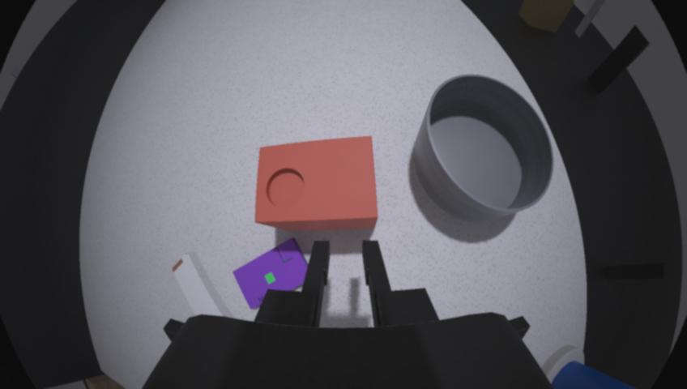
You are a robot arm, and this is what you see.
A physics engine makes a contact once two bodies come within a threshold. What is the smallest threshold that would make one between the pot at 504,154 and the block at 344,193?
4.4 cm
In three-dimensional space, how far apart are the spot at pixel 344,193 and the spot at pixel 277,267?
10.7 cm
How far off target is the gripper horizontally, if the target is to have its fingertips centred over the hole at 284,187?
5.9 cm
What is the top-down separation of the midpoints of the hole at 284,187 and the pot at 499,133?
17.4 cm
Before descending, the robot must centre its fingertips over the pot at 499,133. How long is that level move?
15.0 cm
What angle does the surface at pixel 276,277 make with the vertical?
90°
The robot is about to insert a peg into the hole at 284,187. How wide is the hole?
2.8 cm
